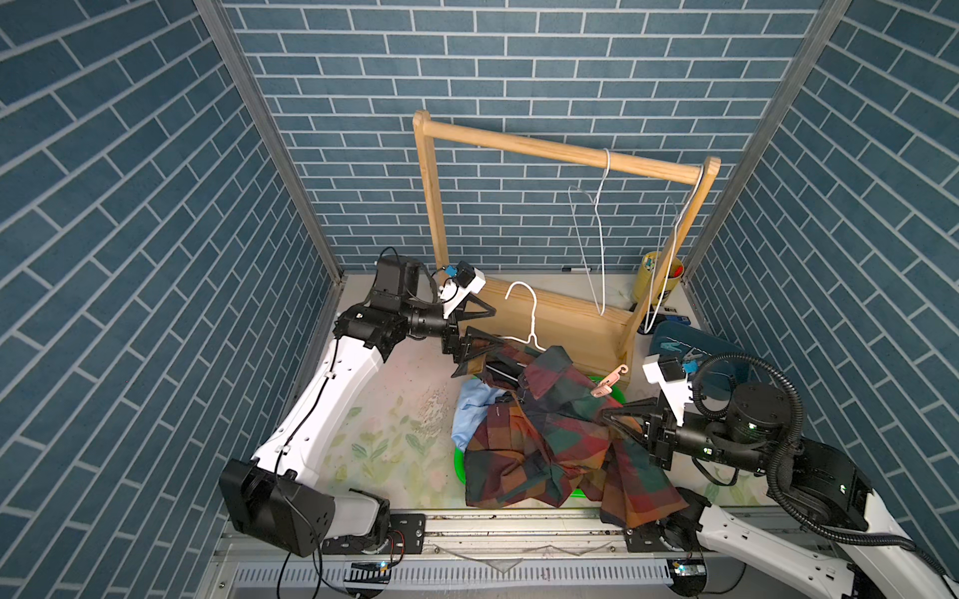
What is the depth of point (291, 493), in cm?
38.2
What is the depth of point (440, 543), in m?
0.746
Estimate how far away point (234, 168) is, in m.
0.797
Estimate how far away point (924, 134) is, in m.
0.576
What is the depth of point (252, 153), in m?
0.852
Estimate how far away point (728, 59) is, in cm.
79.2
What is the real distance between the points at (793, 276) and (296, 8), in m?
1.186
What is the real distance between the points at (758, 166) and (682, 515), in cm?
85.4
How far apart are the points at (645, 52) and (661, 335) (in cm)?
68.8
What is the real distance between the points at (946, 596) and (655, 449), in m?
0.324
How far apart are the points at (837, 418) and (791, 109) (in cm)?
67.9
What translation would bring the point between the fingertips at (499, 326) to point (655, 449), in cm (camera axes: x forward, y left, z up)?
-16.3, -20.8, -15.5
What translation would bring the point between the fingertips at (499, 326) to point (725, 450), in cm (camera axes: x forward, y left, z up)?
-19.4, -28.4, -14.5
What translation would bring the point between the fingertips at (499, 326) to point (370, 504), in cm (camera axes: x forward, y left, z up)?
-2.4, 22.0, -30.5
